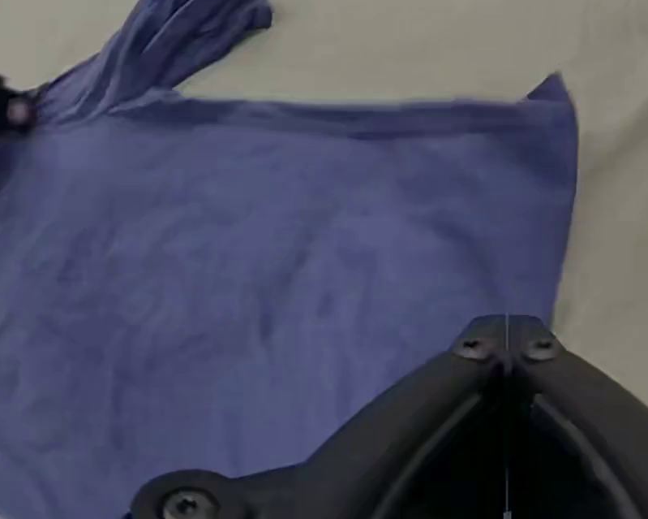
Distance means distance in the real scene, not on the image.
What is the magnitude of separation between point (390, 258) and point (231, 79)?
19.1 cm

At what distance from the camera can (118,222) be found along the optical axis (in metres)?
0.294

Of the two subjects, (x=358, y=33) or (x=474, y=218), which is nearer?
(x=474, y=218)

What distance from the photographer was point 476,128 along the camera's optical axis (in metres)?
0.235

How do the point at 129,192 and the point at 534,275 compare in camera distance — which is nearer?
the point at 534,275

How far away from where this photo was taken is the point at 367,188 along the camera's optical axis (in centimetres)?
24.5

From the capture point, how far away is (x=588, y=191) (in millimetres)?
203

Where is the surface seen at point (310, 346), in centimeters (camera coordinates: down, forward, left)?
(4.0, 22.1, 0.8)

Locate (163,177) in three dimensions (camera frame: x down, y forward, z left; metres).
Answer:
(-0.046, 0.297, 0.107)

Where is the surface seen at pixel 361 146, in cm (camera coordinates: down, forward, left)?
(-6.4, 26.0, -2.0)

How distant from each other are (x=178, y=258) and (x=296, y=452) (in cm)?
12.1

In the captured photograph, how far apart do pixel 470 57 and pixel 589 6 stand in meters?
0.105

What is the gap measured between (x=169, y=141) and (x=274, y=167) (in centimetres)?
9.1

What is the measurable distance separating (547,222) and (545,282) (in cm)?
3.1

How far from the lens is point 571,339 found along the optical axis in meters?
0.181

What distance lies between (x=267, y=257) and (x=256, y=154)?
0.070m

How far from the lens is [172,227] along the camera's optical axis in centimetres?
27.7

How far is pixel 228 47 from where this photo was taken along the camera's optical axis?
345mm

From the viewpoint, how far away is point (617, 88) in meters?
0.219

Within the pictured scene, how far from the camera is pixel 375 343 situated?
210 mm
